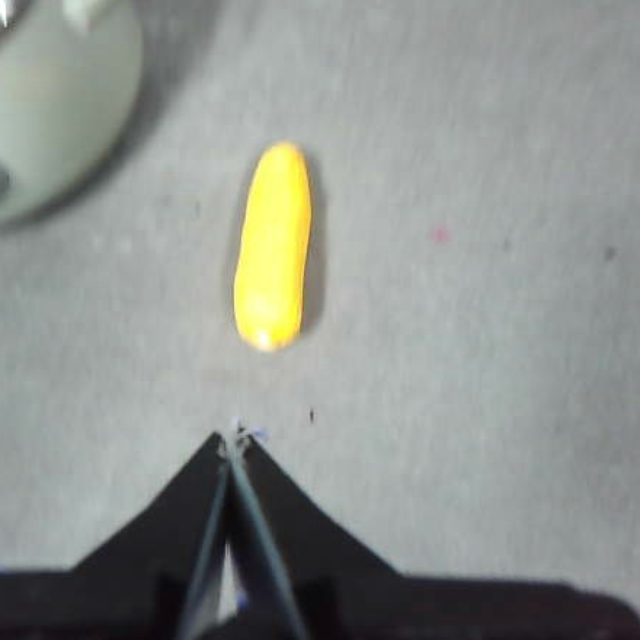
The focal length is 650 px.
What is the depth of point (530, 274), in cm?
36.9
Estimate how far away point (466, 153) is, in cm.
40.5
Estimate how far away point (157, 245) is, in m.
0.441
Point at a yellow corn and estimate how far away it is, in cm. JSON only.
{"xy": [275, 232], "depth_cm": 38.3}
